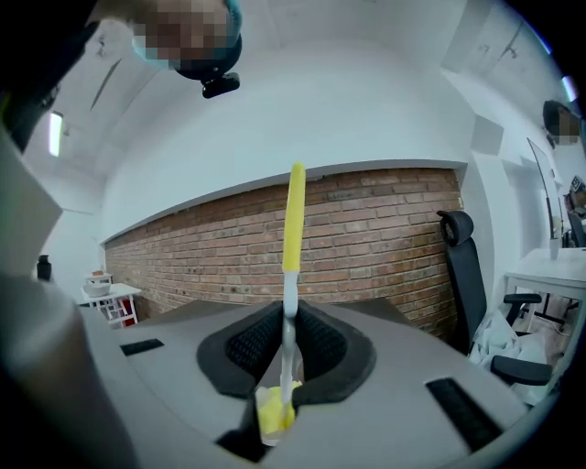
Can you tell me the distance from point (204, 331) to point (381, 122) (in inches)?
51.92

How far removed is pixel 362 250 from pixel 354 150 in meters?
0.492

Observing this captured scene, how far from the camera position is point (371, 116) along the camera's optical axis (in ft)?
1.812

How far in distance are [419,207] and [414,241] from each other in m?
0.197

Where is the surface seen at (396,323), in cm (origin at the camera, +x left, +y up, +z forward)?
(-37.6, -33.6, 38.0)

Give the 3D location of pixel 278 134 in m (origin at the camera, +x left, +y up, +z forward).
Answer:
(0.075, 0.519, 0.644)

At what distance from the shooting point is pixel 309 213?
2.397ft

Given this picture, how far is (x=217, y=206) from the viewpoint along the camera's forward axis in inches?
33.59

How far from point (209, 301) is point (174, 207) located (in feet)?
2.289

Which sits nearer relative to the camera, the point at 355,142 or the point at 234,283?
the point at 355,142

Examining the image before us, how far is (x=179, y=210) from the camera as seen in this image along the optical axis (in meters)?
0.853

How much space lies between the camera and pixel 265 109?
0.676 metres

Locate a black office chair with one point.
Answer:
(467,267)

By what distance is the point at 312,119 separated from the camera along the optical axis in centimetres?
61.3

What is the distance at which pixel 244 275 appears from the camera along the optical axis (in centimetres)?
77.6

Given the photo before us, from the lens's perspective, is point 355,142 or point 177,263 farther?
point 177,263

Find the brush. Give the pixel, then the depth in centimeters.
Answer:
(293, 221), 11.0 centimeters

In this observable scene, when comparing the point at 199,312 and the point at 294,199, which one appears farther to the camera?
the point at 199,312

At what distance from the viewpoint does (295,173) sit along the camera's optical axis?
114mm
